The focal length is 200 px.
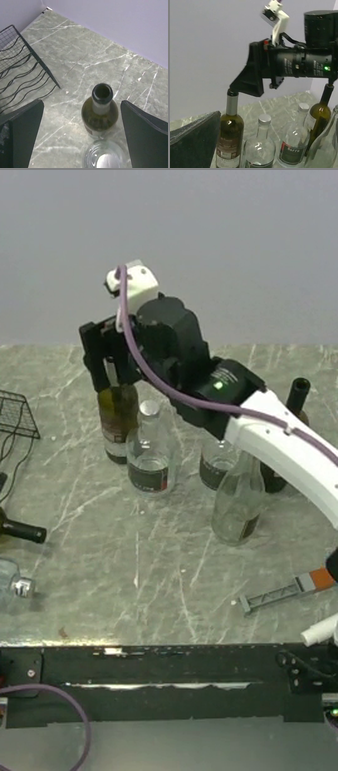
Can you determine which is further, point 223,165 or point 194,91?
point 194,91

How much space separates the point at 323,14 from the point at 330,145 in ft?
1.232

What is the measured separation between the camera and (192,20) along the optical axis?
2.291 feet

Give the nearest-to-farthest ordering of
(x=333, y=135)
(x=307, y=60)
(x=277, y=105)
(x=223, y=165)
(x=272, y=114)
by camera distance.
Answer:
(x=307, y=60)
(x=333, y=135)
(x=223, y=165)
(x=272, y=114)
(x=277, y=105)

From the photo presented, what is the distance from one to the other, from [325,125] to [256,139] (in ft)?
0.856

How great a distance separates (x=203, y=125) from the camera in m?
0.125

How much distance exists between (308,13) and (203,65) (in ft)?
1.756

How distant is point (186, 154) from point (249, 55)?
27.5 centimetres

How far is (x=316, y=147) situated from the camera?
0.549 m

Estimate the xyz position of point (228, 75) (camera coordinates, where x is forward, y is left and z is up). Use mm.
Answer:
(864, 101, 34)

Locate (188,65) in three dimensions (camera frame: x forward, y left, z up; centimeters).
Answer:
(76.3, 23.1, 6.3)

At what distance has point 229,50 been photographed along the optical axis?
81.3 cm

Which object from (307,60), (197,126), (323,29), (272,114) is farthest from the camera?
(272,114)

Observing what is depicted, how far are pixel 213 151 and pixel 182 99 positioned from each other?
0.716 meters

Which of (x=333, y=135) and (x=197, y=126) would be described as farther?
(x=333, y=135)

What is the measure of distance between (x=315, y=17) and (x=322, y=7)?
712 millimetres

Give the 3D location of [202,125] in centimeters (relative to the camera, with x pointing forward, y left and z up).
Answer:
(12.3, 3.0, -2.5)

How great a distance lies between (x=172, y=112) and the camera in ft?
2.689

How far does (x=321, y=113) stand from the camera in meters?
0.635

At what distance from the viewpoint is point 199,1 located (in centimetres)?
68.0

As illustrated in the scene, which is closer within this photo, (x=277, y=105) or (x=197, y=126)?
(x=197, y=126)

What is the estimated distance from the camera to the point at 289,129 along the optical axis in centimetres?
61.7

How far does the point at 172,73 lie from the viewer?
750 mm
